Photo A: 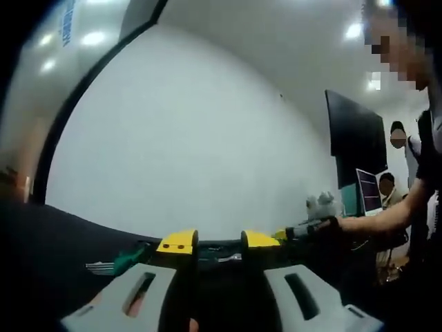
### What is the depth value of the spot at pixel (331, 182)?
Maybe 184.5 cm.

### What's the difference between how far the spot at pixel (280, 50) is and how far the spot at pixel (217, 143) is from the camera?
Looks like 24.0 cm.

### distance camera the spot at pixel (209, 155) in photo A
Roughly 76.5 cm from the viewpoint.

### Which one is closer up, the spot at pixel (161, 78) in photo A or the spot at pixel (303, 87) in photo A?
The spot at pixel (161, 78) in photo A sits closer.

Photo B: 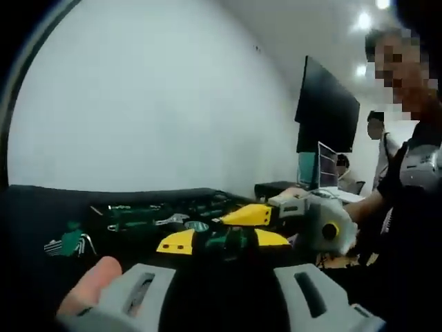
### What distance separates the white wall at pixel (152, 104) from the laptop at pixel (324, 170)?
Around 89.2 cm.

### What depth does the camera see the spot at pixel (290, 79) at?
It's 172.9 cm away.

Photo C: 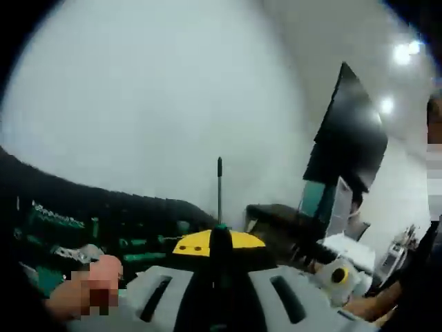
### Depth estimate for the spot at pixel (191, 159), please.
I'd estimate 70.9 cm.

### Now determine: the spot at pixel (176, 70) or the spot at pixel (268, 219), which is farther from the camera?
That would be the spot at pixel (268, 219).

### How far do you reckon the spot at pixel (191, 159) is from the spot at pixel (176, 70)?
Approximately 42.9 cm.

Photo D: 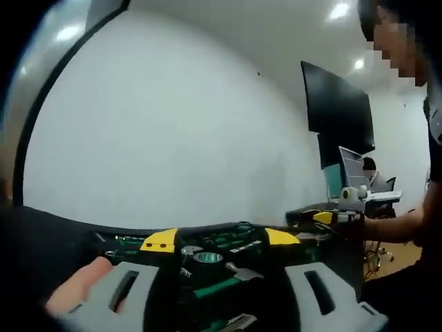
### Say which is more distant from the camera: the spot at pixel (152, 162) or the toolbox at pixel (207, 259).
The spot at pixel (152, 162) is the more distant one.

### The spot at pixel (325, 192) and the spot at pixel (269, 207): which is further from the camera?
Probably the spot at pixel (325, 192).

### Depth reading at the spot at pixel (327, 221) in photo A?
The depth is 27.3 cm.

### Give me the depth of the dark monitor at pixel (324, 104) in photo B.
Depth: 56.7 cm.

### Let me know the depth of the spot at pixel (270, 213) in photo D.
Maybe 111.1 cm.

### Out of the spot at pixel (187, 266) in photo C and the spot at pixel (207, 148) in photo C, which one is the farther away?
The spot at pixel (207, 148) in photo C is the more distant one.

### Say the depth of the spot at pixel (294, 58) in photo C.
111.1 cm.

